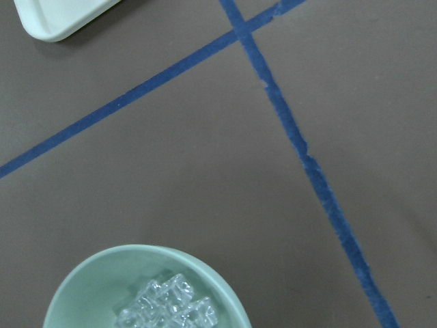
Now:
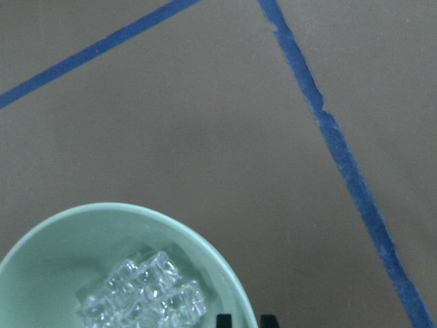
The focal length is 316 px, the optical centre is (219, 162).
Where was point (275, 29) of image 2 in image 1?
[265, 85]
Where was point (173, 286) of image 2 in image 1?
[190, 301]
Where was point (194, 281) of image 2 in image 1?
[207, 298]
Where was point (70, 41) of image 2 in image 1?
[96, 97]
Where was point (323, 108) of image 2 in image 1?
[307, 154]
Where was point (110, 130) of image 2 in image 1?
[133, 172]
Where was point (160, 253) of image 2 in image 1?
[178, 275]
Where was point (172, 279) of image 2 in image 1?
[188, 296]
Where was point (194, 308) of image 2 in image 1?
[207, 320]
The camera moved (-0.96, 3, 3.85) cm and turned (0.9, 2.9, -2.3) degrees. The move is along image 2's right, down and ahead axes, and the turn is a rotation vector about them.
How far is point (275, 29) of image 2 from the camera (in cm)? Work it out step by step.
Same point in image 1: (265, 85)
Lens distortion: small
Without the rotation = (265, 85) rotated by (-0.9, -2.9, 2.3) degrees = (252, 92)
Disparity in y = 92 − 29 = 63 px
Pixels from centre = 92 − 162 = -70 px
Depth = (focal length × move down − pixels from centre × move ahead) ÷ disparity = (316 × 3 − (-70) × 3.85) ÷ 63 = (948 − (-269.5)) ÷ 63 = 1217.5 ÷ 63 = 19.3 cm
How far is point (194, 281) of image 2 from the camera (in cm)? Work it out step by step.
Same point in image 1: (207, 298)
Lens distortion: small
Without the rotation = (207, 298) rotated by (-0.9, -2.9, 2.3) degrees = (185, 304)
Disparity in y = 304 − 281 = 23 px
Pixels from centre = 304 − 162 = 142 px
Depth = (focal length × move down − pixels from centre × move ahead) ÷ disparity = (316 × 3 − 142 × 3.85) ÷ 23 = (948 − 546.7) ÷ 23 = 401.3 ÷ 23 = 17.4 cm
